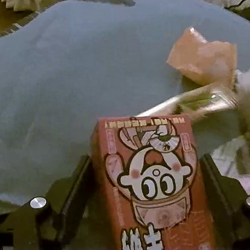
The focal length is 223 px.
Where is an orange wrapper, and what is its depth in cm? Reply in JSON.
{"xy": [202, 60], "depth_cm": 17.8}
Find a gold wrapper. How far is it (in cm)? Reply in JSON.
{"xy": [199, 98], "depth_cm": 16.8}
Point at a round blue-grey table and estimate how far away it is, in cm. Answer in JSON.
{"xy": [15, 95], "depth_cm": 12.6}
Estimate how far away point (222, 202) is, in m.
0.078
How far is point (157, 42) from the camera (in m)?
0.204
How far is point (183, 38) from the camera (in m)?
0.184
